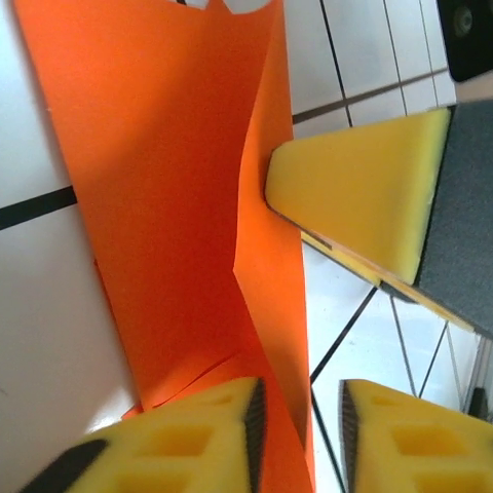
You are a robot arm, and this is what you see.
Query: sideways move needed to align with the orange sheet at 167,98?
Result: left by 3.8 cm
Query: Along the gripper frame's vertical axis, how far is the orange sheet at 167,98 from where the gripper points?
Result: up by 6.0 cm
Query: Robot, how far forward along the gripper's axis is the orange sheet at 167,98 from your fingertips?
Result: 5.3 cm
